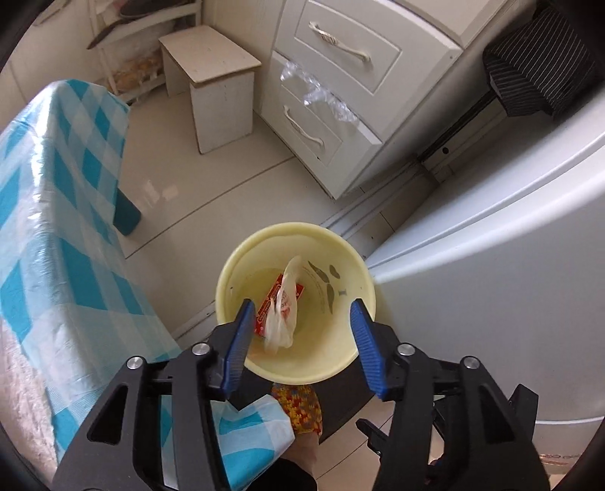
**What's the camera's distance to the surface at (363, 64)?**
around 27.2 cm

**how far away is the surface at (327, 131) from the camera in this shot**
around 43.0 cm

**quick check: the surface at (425, 79) or the small white stool at (219, 87) closer to cam? Write "skip" for anything that's not in the picture.**
the surface at (425, 79)

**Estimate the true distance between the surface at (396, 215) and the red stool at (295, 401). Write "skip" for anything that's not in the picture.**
skip

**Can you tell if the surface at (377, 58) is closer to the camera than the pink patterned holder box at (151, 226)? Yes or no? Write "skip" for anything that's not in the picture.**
skip

